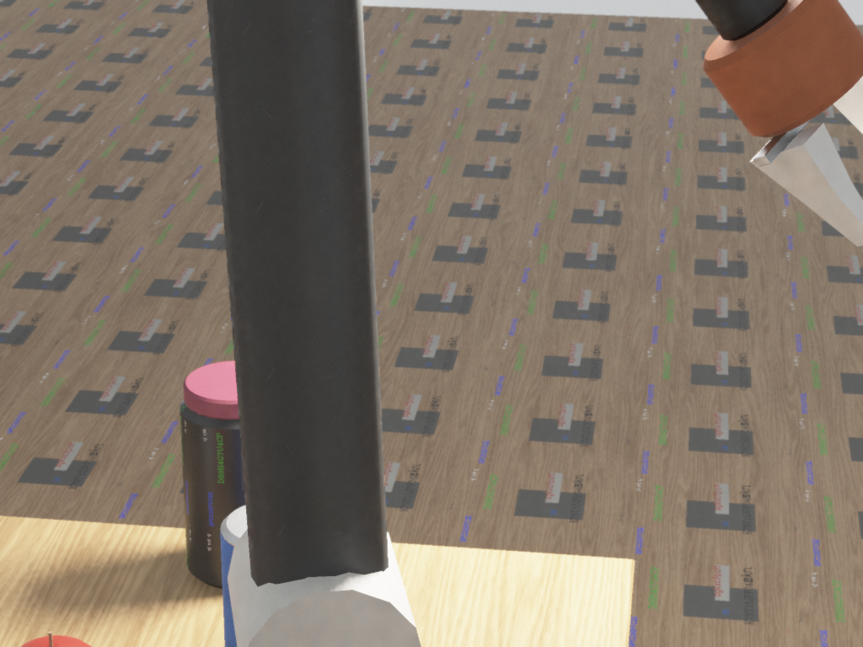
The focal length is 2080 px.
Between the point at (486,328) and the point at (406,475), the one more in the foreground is the point at (406,475).
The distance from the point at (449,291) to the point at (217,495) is two hundred forty-four centimetres.
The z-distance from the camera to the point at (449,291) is three hundred ninety-two centimetres.
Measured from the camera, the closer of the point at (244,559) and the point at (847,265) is the point at (244,559).
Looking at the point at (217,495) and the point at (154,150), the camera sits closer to the point at (217,495).
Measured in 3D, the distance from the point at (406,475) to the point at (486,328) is sixty centimetres.
